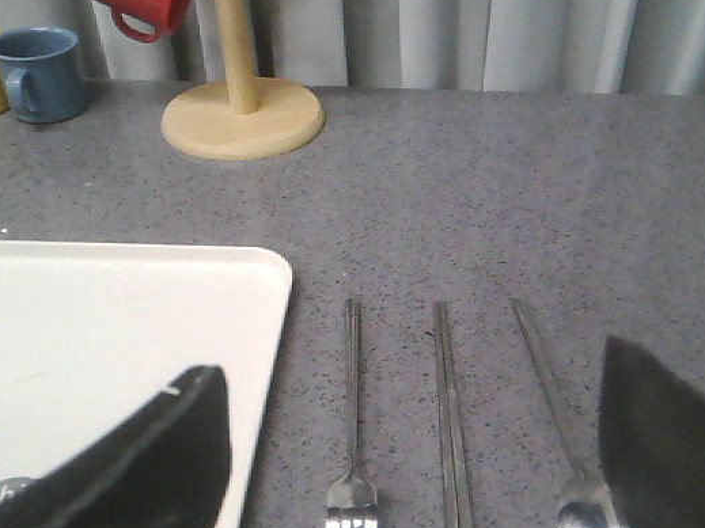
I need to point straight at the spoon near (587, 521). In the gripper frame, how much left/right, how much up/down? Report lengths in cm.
right: 8.4 centimeters / down: 18.0 centimeters
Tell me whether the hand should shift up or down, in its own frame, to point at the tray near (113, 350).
down
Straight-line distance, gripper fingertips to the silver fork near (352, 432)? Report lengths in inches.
around 10.4 inches
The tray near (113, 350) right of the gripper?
no
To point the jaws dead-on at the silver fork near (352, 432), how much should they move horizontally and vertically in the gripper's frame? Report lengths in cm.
left: 3.4 centimeters / down: 16.2 centimeters
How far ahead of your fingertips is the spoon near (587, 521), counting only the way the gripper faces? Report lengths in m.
around 0.160 meters
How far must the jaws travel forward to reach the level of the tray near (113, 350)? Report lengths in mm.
around 255 millimeters
